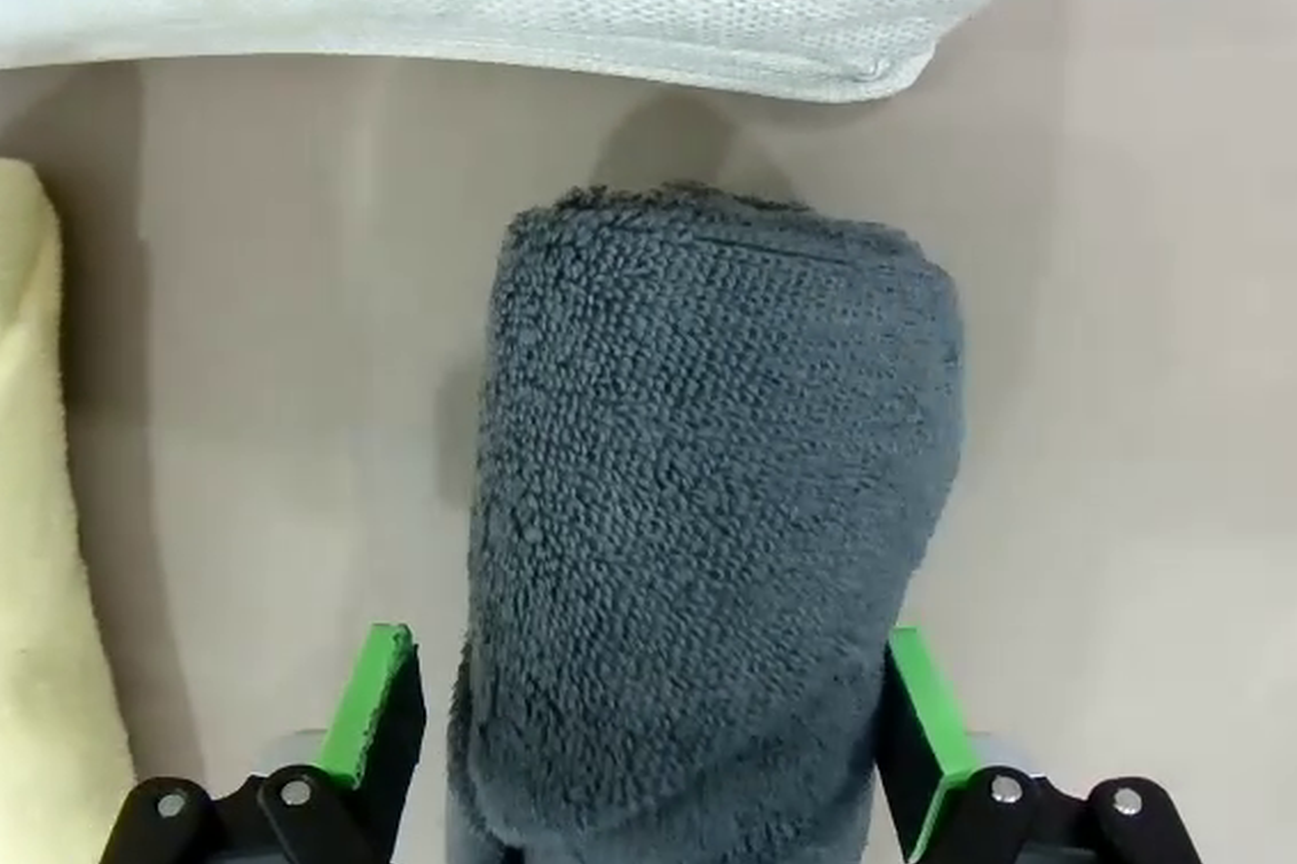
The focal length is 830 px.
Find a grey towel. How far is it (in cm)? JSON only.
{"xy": [713, 525], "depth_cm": 10.1}
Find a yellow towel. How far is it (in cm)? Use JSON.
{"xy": [3, 525], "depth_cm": 13.2}
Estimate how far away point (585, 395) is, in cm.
9.8
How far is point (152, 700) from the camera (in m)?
0.198
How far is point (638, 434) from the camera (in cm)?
9.9
